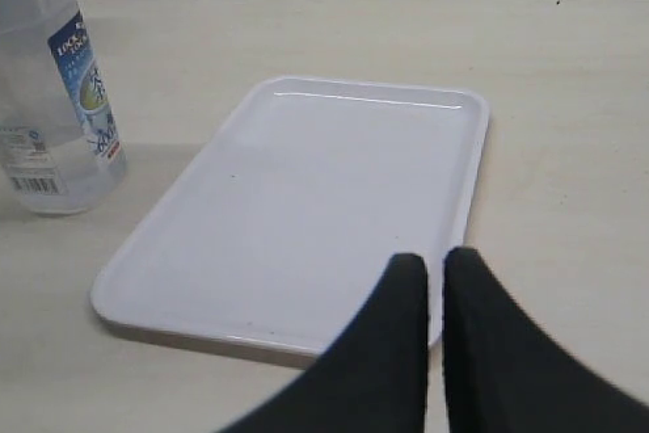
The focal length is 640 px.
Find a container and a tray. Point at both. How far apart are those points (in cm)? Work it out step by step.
Container: pixel (50, 83), depth ≈ 38.3 cm
Tray: pixel (306, 213), depth ≈ 41.8 cm
Offset across the image ≈ 16.5 cm
Depth offset = 41.8 − 38.3 = 3.5 cm
Straight-line distance = √(offset across the image² + depth offset²) = √(16.5² + 3.5²) = 16.9 cm
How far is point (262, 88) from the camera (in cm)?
53.7
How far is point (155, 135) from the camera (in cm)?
49.8
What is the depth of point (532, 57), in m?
0.589
